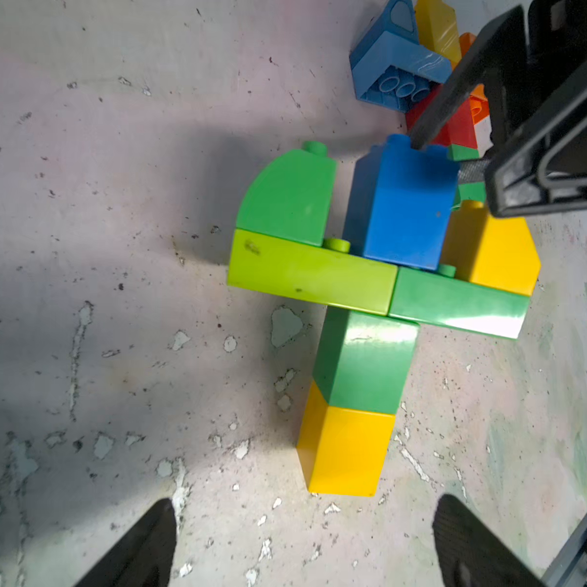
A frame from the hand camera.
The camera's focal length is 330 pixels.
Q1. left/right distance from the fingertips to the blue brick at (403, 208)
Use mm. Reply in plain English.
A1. I'd say 36 millimetres to the right.

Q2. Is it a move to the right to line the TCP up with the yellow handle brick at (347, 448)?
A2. yes

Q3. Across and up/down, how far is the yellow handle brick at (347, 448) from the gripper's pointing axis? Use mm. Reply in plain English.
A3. Go 18 millimetres to the right and 22 millimetres down.

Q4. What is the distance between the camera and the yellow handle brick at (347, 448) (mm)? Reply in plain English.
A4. Depth: 139 millimetres.

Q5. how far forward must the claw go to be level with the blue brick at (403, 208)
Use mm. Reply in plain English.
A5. The blue brick at (403, 208): 63 millimetres.

